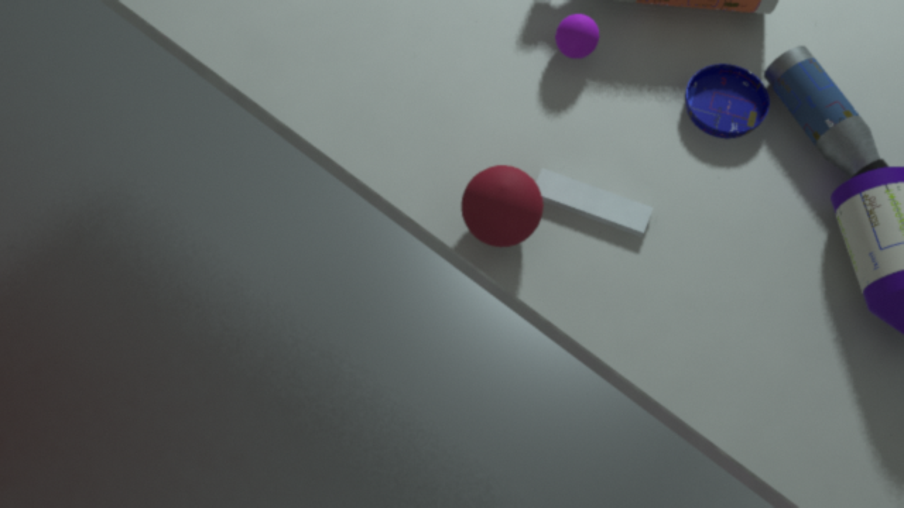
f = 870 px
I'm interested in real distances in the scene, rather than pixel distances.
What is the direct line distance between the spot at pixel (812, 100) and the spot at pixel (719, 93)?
About 0.081 m.

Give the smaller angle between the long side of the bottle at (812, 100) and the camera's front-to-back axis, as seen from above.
About 24 degrees.

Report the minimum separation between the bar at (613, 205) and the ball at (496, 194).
About 0.012 m.

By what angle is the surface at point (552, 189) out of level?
About 1 degree.

